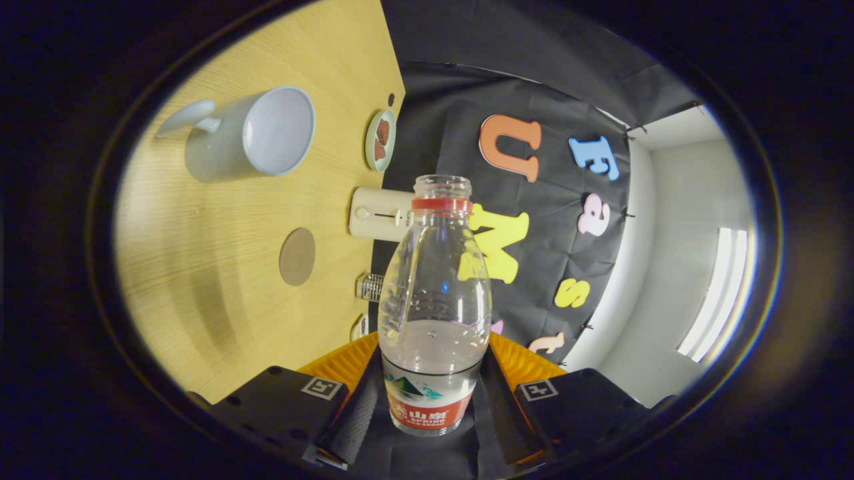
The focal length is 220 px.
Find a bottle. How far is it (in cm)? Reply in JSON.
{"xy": [434, 319], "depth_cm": 9.5}
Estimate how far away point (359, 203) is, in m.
0.44
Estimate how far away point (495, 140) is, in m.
0.78
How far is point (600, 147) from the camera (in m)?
0.83
